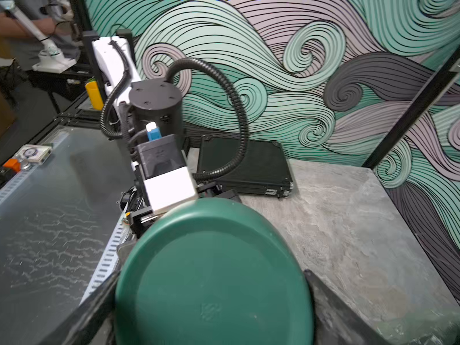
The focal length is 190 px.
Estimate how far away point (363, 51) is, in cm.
53.4
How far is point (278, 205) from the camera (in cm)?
61.7
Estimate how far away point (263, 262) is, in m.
0.08
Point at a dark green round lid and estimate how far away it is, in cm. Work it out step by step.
Location: (212, 284)
Opposite edges: (122, 271), (301, 271)
Apparent span = 301 − 122 = 179 px
Real span ≈ 7.2 cm
Depth = focal length × real span ÷ apparent span = 190 × 7.2 ÷ 179 = 7.6 cm
